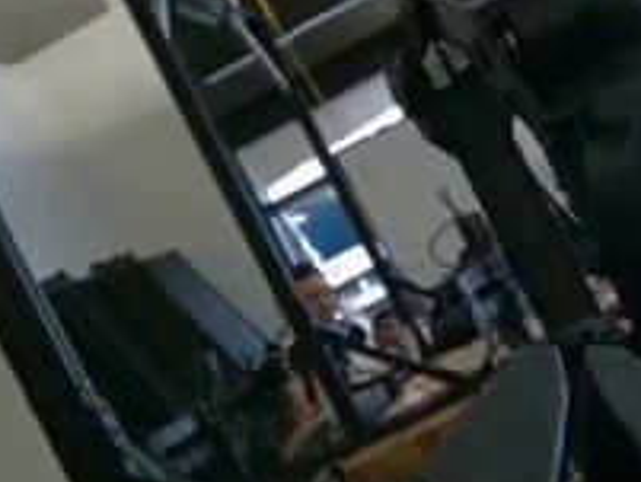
1. Which is closest to the camera between the point at [613, 196] and the point at [71, 189]?
[A] the point at [71, 189] [B] the point at [613, 196]
[B]
2. Which is closest to the camera between the point at [489, 432] and the point at [438, 1]?
[A] the point at [489, 432] [B] the point at [438, 1]
[A]
3. Which is closest to the camera between the point at [180, 167] and the point at [604, 145]?
[A] the point at [180, 167] [B] the point at [604, 145]
[B]
